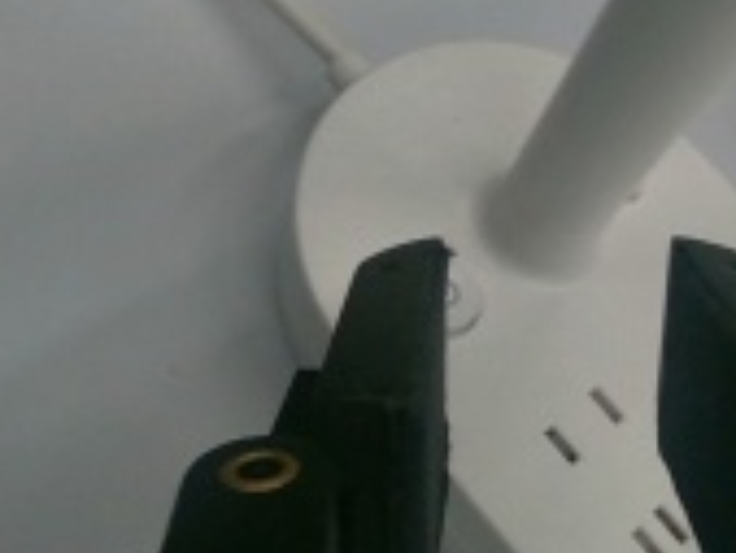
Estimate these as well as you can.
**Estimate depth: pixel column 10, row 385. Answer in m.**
0.191 m

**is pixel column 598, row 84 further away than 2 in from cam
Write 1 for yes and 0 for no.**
1

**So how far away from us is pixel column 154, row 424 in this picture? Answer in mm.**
193 mm

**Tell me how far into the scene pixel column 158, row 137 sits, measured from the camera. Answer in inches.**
8.7 in

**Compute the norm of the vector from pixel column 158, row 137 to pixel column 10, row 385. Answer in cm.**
6.4 cm

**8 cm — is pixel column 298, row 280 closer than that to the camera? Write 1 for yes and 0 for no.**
0

